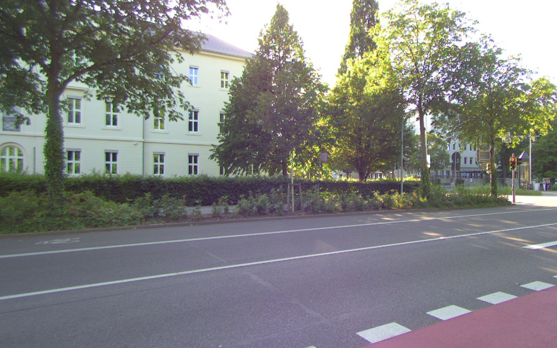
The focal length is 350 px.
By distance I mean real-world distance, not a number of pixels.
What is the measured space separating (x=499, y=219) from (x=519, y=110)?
447 inches

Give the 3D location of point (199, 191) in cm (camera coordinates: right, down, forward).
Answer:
(-413, 88, 1869)

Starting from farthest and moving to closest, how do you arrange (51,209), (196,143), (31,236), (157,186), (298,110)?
(196,143) > (157,186) > (298,110) > (51,209) > (31,236)

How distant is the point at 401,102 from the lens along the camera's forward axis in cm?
2057

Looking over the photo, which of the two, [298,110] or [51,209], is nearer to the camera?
[51,209]

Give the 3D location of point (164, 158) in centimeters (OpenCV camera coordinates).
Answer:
(-1031, -137, 3239)

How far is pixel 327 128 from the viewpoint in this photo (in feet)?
78.1

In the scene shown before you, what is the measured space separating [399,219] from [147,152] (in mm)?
25526

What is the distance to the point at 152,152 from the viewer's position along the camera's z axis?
32.1 m

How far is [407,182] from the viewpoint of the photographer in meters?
26.0

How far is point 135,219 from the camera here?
1169 cm

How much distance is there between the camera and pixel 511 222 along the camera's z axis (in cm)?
1082

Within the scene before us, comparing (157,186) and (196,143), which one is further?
(196,143)

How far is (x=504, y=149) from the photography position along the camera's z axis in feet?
229

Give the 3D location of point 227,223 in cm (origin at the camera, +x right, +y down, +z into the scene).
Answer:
(-165, 157, 1157)

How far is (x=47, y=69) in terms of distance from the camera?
11158mm

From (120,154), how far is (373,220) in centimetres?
2512

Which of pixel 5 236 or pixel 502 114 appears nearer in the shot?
pixel 5 236

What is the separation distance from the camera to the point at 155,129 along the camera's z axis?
105ft

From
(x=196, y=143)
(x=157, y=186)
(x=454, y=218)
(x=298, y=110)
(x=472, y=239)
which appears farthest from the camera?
(x=196, y=143)

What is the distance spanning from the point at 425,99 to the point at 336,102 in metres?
8.63

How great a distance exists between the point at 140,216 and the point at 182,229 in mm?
2760

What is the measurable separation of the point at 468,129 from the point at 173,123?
24554 mm
